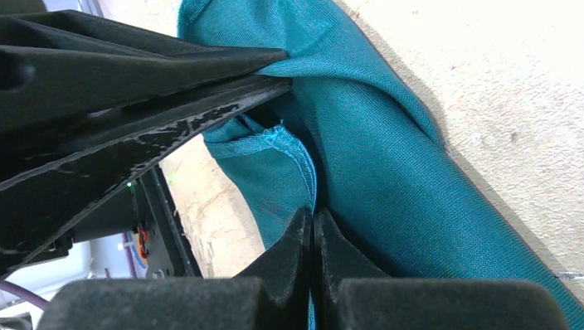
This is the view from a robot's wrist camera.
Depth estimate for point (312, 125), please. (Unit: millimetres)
134 millimetres.
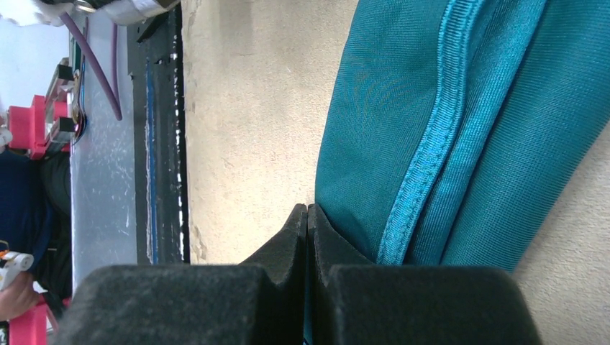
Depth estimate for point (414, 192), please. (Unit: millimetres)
98 millimetres.
